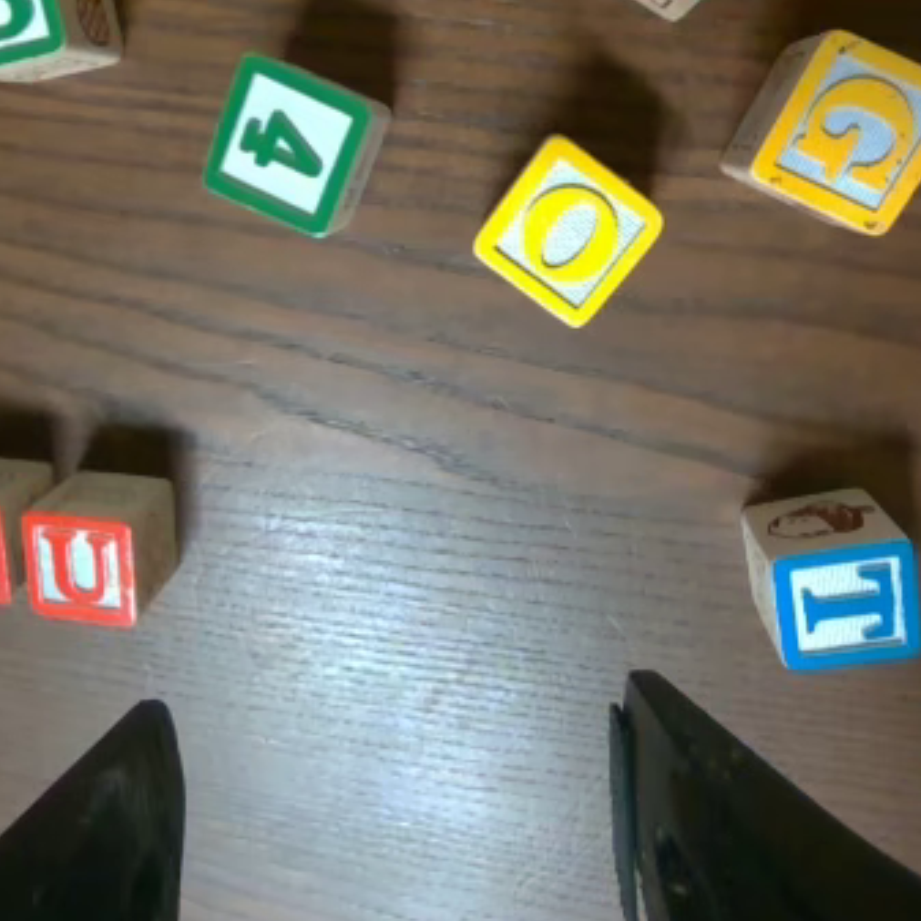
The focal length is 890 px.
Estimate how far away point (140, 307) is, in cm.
23.6
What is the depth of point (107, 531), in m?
0.224
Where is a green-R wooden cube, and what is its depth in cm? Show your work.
Location: (301, 127)
Endpoints: (266, 214), (319, 80)
Size in pixels = √((319 - 266)² + (214 - 80)²) = 144 px
Physical size ≈ 3.0 cm
Distance from the camera = focal length · physical size / size in pixels = 890 · 3.0 / 144 = 18.5 cm
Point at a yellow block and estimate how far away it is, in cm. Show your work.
Location: (575, 225)
Endpoints: (509, 188), (625, 275)
Size in pixels = √((625 - 509)² + (275 - 188)²) = 145 px
Physical size ≈ 3.0 cm
Distance from the camera = focal length · physical size / size in pixels = 890 · 3.0 / 145 = 18.4 cm
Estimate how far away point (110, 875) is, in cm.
7.0
